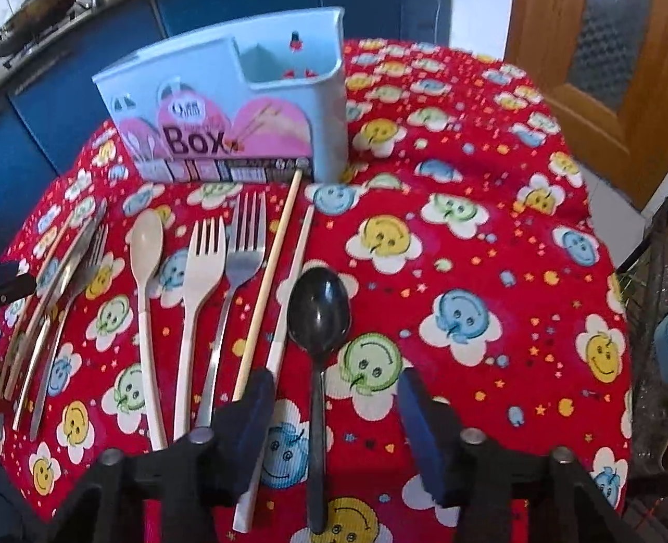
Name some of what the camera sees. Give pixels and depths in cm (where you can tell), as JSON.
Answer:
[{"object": "black spoon", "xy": [319, 318], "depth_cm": 14.1}, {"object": "cream fork", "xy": [199, 276], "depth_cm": 17.1}, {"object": "metal fork", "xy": [241, 266], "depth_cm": 17.2}, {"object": "cream spoon", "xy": [146, 266], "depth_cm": 17.2}, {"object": "wooden door", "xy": [608, 37]}]

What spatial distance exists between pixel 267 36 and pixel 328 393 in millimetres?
230

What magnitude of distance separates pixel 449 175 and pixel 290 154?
4.52 inches

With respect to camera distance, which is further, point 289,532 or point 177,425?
point 177,425

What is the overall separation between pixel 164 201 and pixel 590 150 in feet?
4.98

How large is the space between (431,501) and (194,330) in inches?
5.37

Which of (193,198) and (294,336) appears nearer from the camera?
(294,336)

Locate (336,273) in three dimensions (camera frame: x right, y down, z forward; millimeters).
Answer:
(1, 1, 165)

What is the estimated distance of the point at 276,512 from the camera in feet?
0.34

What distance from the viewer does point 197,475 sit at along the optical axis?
0.190 ft

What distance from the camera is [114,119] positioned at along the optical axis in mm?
193

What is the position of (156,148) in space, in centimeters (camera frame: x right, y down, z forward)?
(-13.5, -9.7, 20.6)

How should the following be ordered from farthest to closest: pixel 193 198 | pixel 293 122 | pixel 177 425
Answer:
pixel 193 198 > pixel 293 122 > pixel 177 425

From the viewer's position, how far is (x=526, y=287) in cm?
15.0

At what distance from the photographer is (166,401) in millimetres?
133

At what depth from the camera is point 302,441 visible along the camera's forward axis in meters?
0.12

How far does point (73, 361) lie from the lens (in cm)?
14.9

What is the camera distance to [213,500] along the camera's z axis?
0.06m
